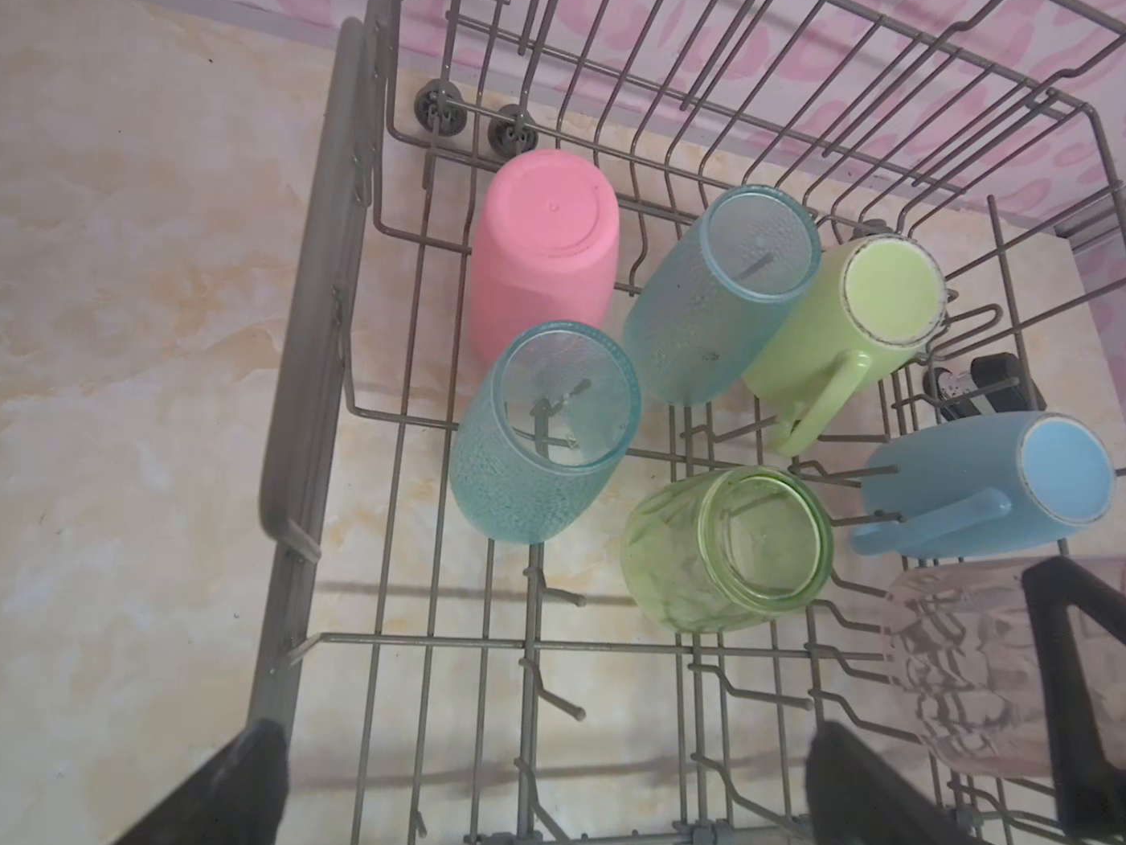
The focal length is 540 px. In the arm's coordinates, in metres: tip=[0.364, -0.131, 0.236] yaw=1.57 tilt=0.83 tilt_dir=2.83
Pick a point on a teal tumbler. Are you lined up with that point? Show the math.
Teal tumbler: pixel (553, 416)
Going straight down, the gripper lands at: (404, 671)
Error right in the image ≈ 0.031 m
Error up in the image ≈ 0.089 m
Image right, in the arm's axes = (cos(yaw), sin(yaw)) = (cos(1.57), sin(1.57)) = (0.001, 1.000)
Image up, in the arm's axes = (-sin(yaw), cos(yaw)) = (-1.000, 0.001)
Move = error right × image right + error up × image up = 0.031 × (0.001, 1.000) + 0.089 × (-1.000, 0.001) = (-0.089, 0.031) m
New position = tip + move = (0.364, -0.131) + (-0.089, 0.031) = (0.275, -0.100) m
Distance to move = √((-0.089)² + 0.031²) = 0.094 m
Lined up (within 0.02 m)? 0.094 ≥ 0.02, so no
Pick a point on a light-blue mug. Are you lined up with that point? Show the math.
Light-blue mug: pixel (1003, 482)
Going straight down, the gripper lands at: (404, 671)
Error right in the image ≈ 0.292 m
Error up in the image ≈ 0.088 m
Image right, in the arm's axes = (cos(yaw), sin(yaw)) = (cos(1.57), sin(1.57)) = (0.001, 1.000)
Image up, in the arm's axes = (-sin(yaw), cos(yaw)) = (-1.000, 0.001)
Move = error right × image right + error up × image up = 0.292 × (0.001, 1.000) + 0.088 × (-1.000, 0.001) = (-0.088, 0.292) m
New position = tip + move = (0.364, -0.131) + (-0.088, 0.292) = (0.276, 0.161) m
Distance to move = √((-0.088)² + 0.292²) = 0.305 m
Lined up (within 0.02 m)? 0.305 ≥ 0.02, so no
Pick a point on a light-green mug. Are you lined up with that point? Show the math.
Light-green mug: pixel (869, 312)
Going straight down, the gripper lands at: (404, 671)
Error right in the image ≈ 0.206 m
Error up in the image ≈ 0.163 m
Image right, in the arm's axes = (cos(yaw), sin(yaw)) = (cos(1.57), sin(1.57)) = (0.001, 1.000)
Image up, in the arm's axes = (-sin(yaw), cos(yaw)) = (-1.000, 0.001)
Move = error right × image right + error up × image up = 0.206 × (0.001, 1.000) + 0.163 × (-1.000, 0.001) = (-0.163, 0.206) m
New position = tip + move = (0.364, -0.131) + (-0.163, 0.206) = (0.201, 0.075) m
Distance to move = √((-0.163)² + 0.206²) = 0.263 m
Lined up (within 0.02 m)? 0.263 ≥ 0.02, so no
